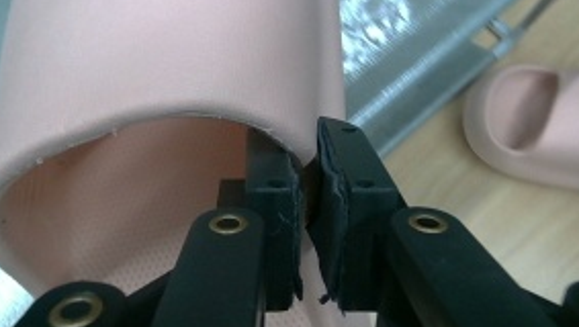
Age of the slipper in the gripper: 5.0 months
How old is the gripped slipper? The gripped slipper is 5.0 months old.
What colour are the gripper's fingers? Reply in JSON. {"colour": "black"}
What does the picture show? A black two-fingered gripper is holding the edge of a pale pink slipper, with another slipper lying nearby on a light wooden surface beside a shiny silver item.
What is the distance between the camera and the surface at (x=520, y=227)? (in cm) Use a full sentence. The image puts the surface at (x=520, y=227) at a depth of 38.5 cm.
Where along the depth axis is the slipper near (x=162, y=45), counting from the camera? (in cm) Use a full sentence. From the lens, the slipper near (x=162, y=45) is about 10.0 cm away.
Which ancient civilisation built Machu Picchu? The Inca
